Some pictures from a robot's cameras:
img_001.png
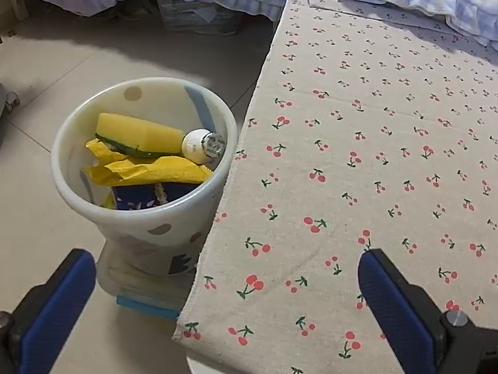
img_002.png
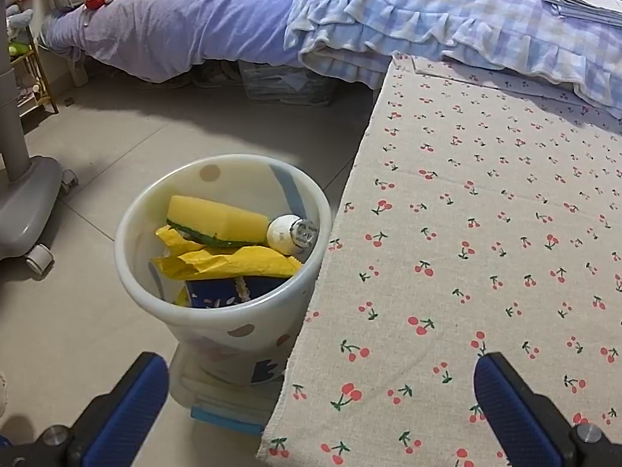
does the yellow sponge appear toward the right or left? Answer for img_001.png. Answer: left
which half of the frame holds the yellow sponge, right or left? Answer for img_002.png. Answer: left
